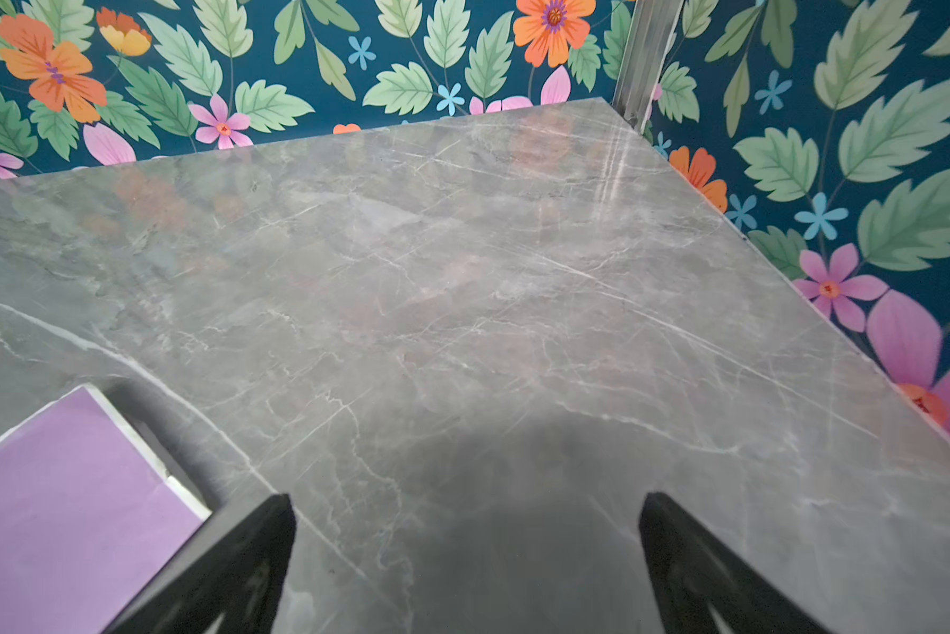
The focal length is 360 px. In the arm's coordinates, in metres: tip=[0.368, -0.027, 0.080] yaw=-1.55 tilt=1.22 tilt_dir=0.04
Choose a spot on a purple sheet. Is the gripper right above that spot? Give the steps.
Purple sheet: at (63, 519)
Spot straight below the gripper: (468, 567)
Gap right in the image ≈ -0.188 m
Gap up in the image ≈ 0.017 m
Image right, in the arm's axes = (cos(yaw), sin(yaw)) = (cos(-1.55), sin(-1.55)) = (0.021, -1.000)
Image up, in the arm's axes = (-sin(yaw), cos(yaw)) = (1.000, 0.021)
Move = gap right · image right + gap up · image up = -0.188 · (0.021, -1.000) + 0.017 · (1.000, 0.021) = (0.013, 0.188) m
Goal = tip + move = (0.368, -0.027) + (0.013, 0.188) = (0.381, 0.161) m
Distance to move = √(0.013² + 0.188²) = 0.188 m
Lined up (within 0.02 m)? 0.188 ≥ 0.02, so no
